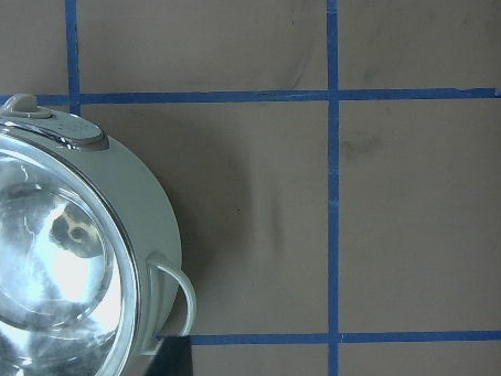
- the pot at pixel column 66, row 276 from gripper fingertips: 35.7 cm
